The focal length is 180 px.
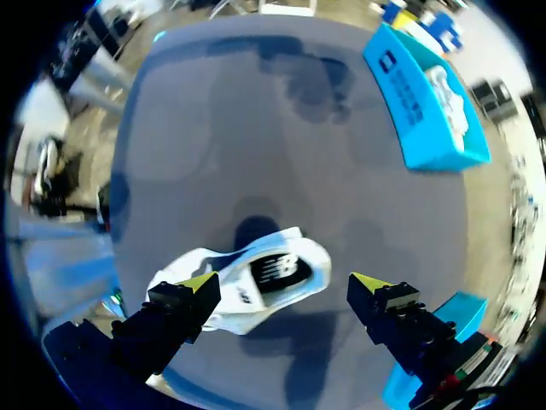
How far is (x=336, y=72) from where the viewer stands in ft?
1.046

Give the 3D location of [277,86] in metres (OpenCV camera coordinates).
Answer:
(-0.014, -0.246, 0.298)

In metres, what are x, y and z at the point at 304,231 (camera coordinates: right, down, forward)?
(0.032, 0.034, 0.287)

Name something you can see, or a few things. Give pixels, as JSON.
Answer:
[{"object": "shoe", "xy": [257, 275]}]

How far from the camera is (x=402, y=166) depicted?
32.2cm

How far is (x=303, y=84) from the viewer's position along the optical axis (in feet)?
1.000

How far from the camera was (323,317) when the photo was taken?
0.932 feet

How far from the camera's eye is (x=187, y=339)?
59mm

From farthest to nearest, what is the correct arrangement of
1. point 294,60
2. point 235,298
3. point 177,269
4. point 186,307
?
point 294,60 > point 177,269 > point 235,298 > point 186,307

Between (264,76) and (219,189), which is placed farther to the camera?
(264,76)

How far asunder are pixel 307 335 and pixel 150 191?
391 mm

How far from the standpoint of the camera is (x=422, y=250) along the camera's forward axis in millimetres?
321

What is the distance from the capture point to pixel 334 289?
289mm

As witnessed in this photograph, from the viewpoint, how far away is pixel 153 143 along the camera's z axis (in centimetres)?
26.0

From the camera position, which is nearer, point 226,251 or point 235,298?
point 235,298

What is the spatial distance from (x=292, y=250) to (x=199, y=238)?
162mm

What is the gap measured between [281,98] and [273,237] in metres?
0.255

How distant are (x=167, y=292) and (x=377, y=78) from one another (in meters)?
0.543
